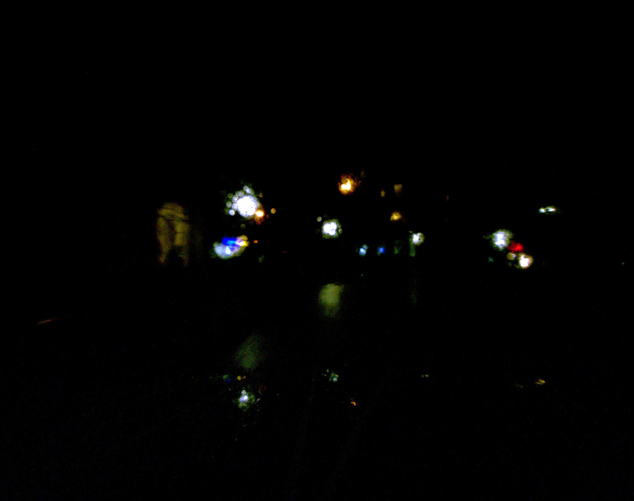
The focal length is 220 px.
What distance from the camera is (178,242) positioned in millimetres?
11985

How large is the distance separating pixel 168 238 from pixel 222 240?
9.40 m

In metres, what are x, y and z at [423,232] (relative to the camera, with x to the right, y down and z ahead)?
(15.06, -2.95, 31.93)

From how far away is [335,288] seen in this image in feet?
33.6

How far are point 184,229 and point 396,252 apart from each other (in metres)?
32.6

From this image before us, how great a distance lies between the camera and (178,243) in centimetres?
1197

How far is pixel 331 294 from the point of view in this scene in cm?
895

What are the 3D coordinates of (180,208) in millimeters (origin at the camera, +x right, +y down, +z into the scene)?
(-5829, -1896, 9453)

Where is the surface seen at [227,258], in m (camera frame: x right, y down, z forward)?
(-10.31, 0.68, 25.30)

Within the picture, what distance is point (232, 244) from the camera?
84.2 feet

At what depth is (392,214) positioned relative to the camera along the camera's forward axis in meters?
30.4

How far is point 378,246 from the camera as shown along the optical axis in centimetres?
2919

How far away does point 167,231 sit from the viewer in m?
14.3

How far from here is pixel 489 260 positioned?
36.4 meters
